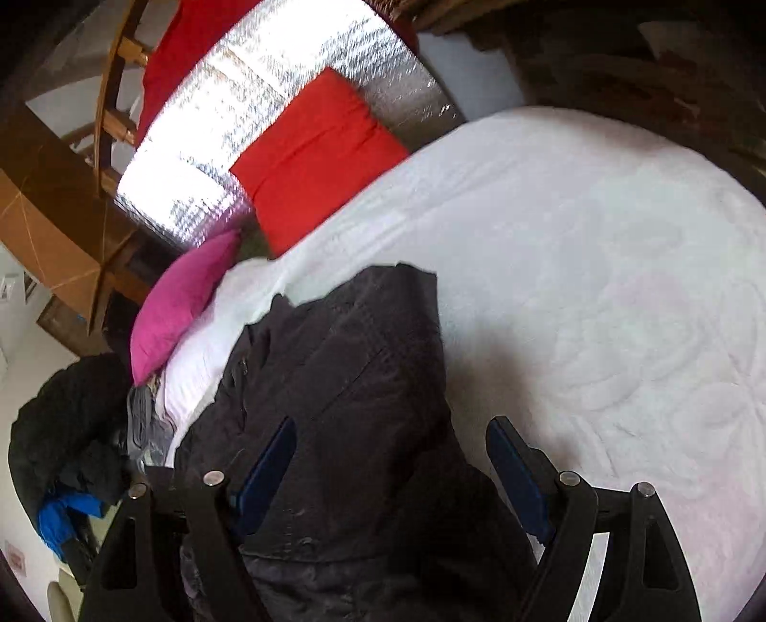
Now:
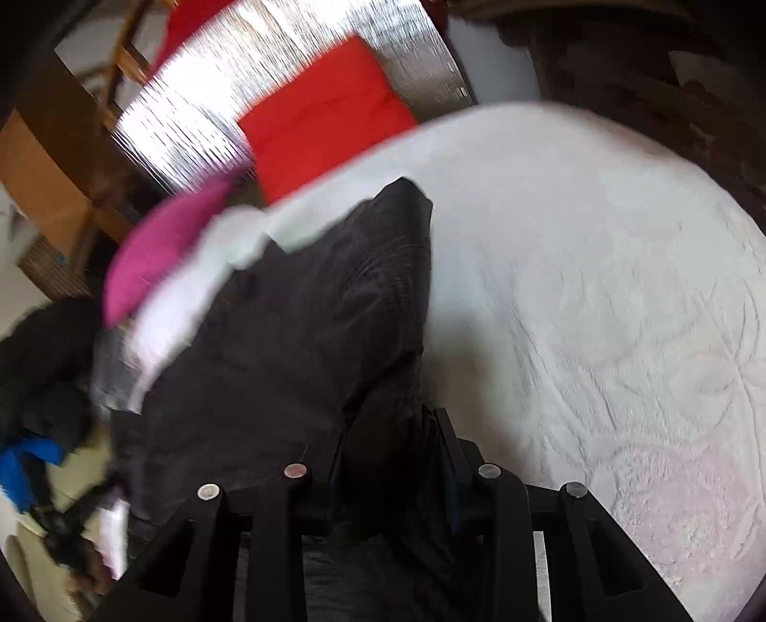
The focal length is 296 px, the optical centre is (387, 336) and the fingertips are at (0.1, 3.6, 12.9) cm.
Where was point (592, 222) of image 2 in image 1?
[586, 248]
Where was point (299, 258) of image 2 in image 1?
[310, 315]
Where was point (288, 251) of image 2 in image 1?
[297, 304]
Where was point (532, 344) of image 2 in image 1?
[532, 397]
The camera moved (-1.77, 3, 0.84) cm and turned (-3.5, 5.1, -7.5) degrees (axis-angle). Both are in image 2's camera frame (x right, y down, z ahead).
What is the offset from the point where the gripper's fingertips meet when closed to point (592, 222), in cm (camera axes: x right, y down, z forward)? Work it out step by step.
In image 1: (586, 248)
Lens distortion: too large to triangulate
Depth by eye ≈ 17.1 cm
Right of the camera ≈ 15.5 cm
Down from the camera ≈ -8.6 cm
Offset = (right, down, depth) - fingertips = (15.5, -8.6, 17.1) - (0.1, 3.6, 12.9) = (15.4, -12.2, 4.2) cm
Between the fingers? no
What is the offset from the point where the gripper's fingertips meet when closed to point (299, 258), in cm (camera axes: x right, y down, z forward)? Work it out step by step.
In image 1: (310, 315)
Lens distortion: too large to triangulate
Depth by eye ≈ 27.9 cm
Right of the camera ≈ -8.8 cm
Down from the camera ≈ -7.8 cm
Offset = (right, down, depth) - fingertips = (-8.8, -7.8, 27.9) - (0.1, 3.6, 12.9) = (-8.9, -11.4, 15.0) cm
Between the fingers? no
